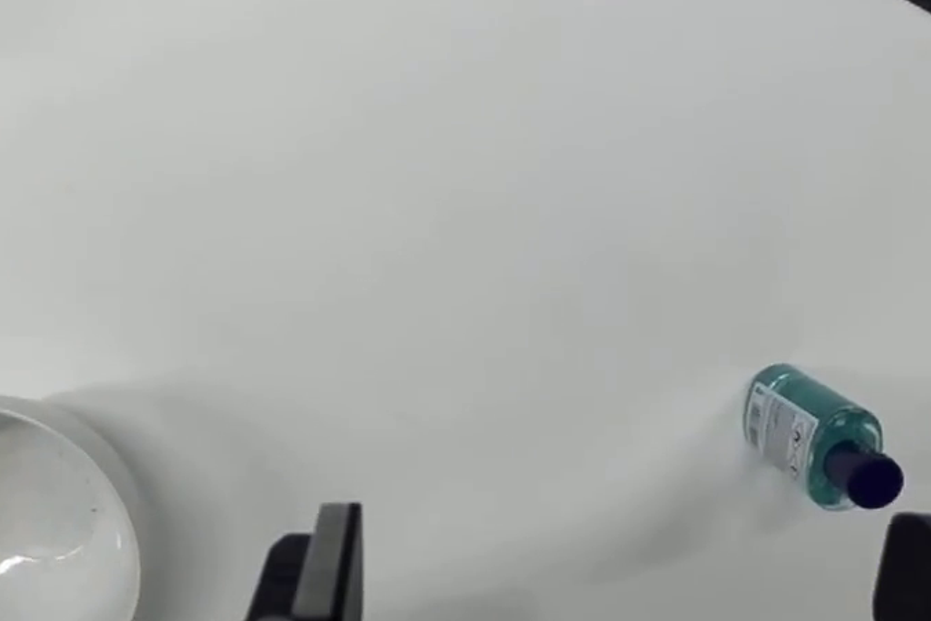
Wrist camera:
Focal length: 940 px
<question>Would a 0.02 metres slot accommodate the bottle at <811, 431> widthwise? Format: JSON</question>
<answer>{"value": false}</answer>
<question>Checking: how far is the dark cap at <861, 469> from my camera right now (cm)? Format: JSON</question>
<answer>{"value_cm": 39.2}</answer>
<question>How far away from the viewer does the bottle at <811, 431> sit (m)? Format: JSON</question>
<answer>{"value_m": 0.422}</answer>
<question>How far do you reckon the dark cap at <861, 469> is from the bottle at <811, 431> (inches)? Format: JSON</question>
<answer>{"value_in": 1.4}</answer>
